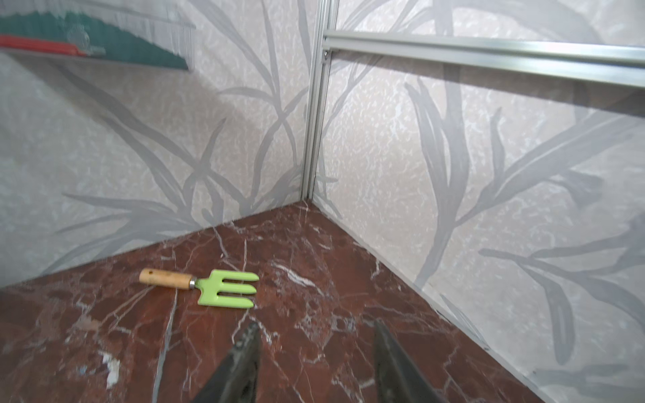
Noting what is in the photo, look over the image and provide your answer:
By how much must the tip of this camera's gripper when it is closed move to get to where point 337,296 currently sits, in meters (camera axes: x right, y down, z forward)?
(0.040, 0.113, 0.327)

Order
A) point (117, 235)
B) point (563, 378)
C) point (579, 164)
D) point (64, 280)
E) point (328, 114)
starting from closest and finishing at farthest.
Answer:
point (579, 164) → point (563, 378) → point (64, 280) → point (117, 235) → point (328, 114)

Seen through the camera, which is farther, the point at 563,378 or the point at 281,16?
the point at 281,16

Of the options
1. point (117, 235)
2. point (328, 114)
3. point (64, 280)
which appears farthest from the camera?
point (328, 114)

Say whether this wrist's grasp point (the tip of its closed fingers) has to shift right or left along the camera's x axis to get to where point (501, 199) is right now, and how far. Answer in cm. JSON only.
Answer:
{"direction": "right", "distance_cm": 28.5}

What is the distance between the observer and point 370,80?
1.551 ft

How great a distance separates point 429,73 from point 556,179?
23.2 cm

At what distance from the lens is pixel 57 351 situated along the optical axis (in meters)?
0.296

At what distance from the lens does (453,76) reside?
1.176 ft

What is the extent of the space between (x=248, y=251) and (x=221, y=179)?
181mm

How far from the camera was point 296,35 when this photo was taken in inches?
19.65

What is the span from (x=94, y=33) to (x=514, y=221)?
60.2 cm

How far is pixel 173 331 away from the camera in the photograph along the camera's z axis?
1.095 ft

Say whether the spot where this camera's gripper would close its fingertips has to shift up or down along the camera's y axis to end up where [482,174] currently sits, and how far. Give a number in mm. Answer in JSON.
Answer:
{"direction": "up", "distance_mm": 93}

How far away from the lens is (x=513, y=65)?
10.89 inches

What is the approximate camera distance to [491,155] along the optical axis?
34.4cm

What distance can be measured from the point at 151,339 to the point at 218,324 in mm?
89

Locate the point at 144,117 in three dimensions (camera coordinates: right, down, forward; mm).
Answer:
(-306, -143, 407)

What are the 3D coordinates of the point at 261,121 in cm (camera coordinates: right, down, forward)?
(-12.7, -18.2, 54.0)

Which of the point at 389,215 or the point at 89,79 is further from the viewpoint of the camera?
the point at 389,215

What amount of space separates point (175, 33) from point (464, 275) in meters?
0.639

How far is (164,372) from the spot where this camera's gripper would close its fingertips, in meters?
0.318

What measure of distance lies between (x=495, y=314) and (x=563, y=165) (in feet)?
0.793

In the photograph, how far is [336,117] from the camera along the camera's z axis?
0.567 m

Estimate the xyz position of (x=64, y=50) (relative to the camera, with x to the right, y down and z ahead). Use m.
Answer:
(-0.276, -0.156, 0.248)

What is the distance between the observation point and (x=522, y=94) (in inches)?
11.95

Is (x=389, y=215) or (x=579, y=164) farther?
(x=389, y=215)
